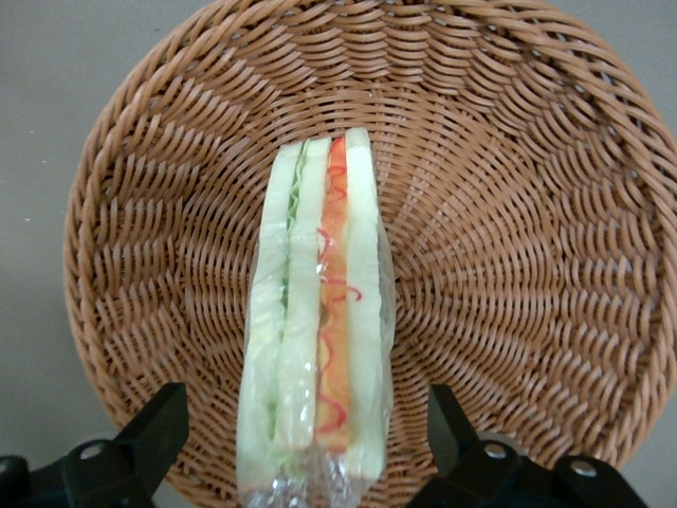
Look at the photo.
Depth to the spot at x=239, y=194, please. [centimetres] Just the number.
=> 22.5
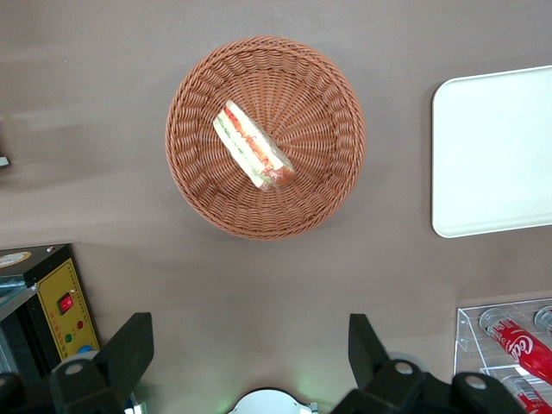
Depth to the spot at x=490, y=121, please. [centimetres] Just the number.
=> 53.8
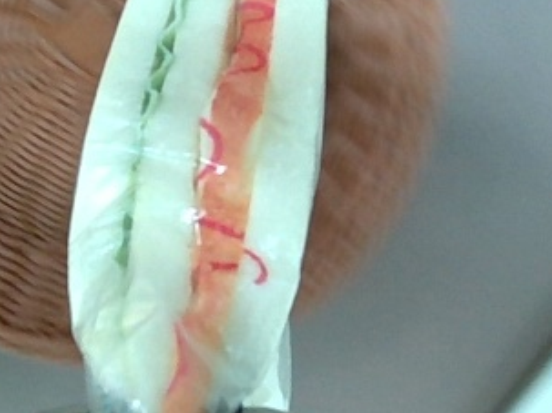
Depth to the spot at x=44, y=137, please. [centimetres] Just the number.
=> 33.4
